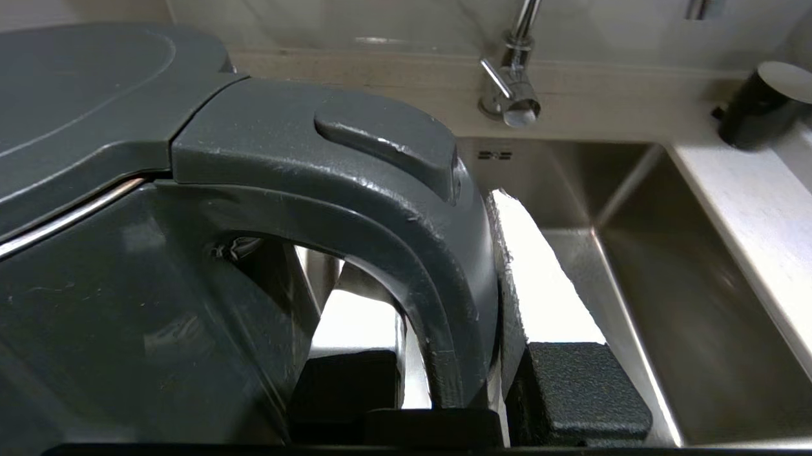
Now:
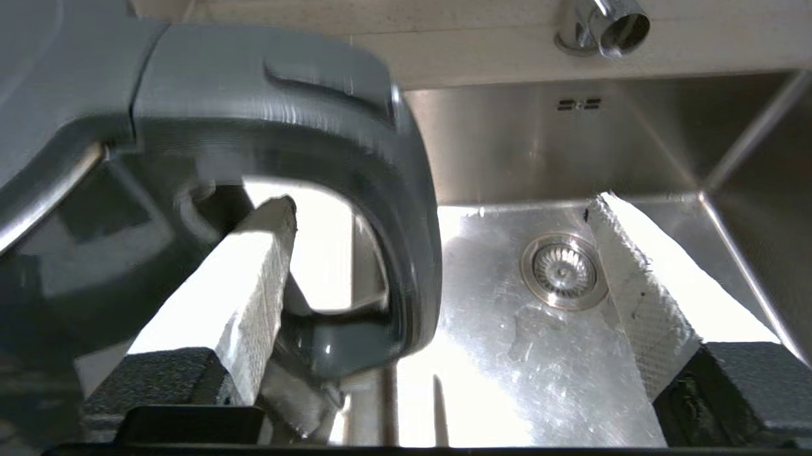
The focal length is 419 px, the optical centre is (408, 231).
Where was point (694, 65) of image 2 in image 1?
[580, 133]
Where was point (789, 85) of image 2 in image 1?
[648, 153]
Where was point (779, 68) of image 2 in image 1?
[639, 141]
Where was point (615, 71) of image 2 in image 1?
[521, 134]
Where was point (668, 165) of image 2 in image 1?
[566, 205]
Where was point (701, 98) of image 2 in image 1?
[586, 157]
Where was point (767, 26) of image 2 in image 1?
[634, 108]
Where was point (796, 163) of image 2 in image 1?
[652, 212]
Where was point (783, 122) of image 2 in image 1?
[645, 180]
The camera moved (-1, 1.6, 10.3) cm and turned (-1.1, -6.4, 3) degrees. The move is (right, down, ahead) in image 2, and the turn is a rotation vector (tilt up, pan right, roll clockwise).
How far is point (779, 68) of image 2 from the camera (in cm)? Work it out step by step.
In image 1: (639, 141)
Lens distortion: small
Without the rotation = (639, 141) rotated by (1.1, 6.4, -3) degrees = (700, 112)
Disparity in x = 700 - 779 = -79 px
Pixels from centre = 700 - 408 = 292 px
Depth = (focal length * move right - pixels from centre * move ahead) / disparity = (419 * (-1) - 292 * 10.3) / (-79) = (-419 - 3007.6) / (-79) = -3426.6 / (-79) = 43.4 cm
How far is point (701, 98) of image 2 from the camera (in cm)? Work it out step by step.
In image 1: (586, 157)
Lens distortion: small
Without the rotation = (586, 157) rotated by (1.1, 6.4, -3) degrees = (640, 133)
Disparity in x = 640 - 701 = -61 px
Pixels from centre = 640 - 408 = 232 px
Depth = (focal length * move right - pixels from centre * move ahead) / disparity = (419 * (-1) - 232 * 10.3) / (-61) = (-419 - 2389.6) / (-61) = -2808.6 / (-61) = 46.0 cm
